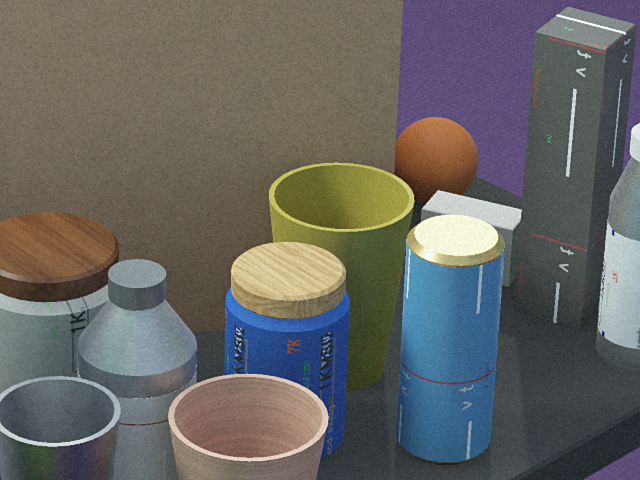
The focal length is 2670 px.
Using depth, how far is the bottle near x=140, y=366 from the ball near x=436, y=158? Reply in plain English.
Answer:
The distance is about 0.40 metres.
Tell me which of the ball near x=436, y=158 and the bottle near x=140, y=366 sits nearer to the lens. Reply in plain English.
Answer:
The bottle, I think.
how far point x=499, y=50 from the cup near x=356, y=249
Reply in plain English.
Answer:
About 2.70 metres apart.
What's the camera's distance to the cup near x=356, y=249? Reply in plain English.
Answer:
Approximately 1.49 metres.
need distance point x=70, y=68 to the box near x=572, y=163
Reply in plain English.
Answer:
Looks like 0.30 metres.
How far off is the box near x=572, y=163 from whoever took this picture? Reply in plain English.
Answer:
Its depth is about 1.57 metres.
